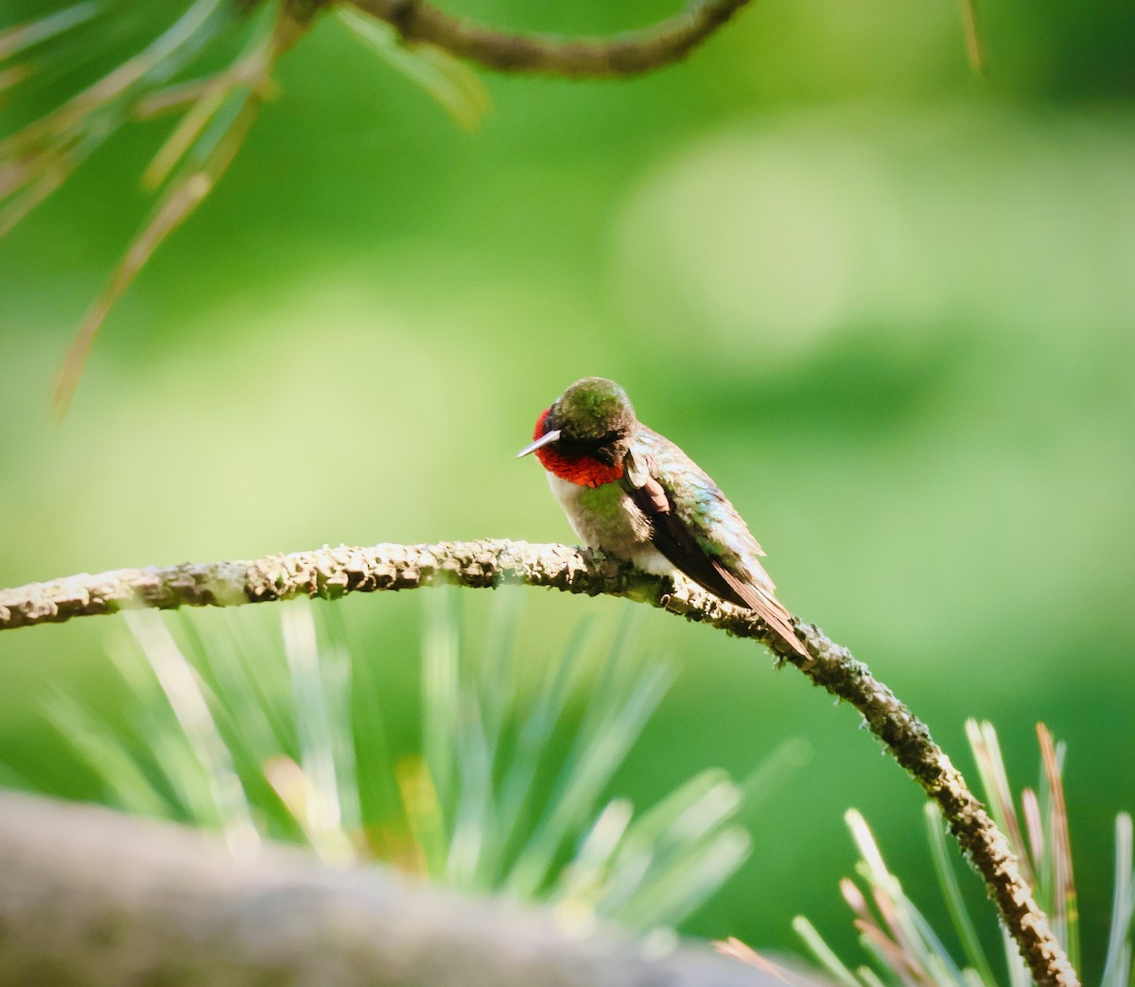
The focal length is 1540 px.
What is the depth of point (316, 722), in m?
0.290
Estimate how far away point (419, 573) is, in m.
0.205
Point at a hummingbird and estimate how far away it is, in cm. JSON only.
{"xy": [648, 500], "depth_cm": 29.1}
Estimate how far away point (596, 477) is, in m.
0.293
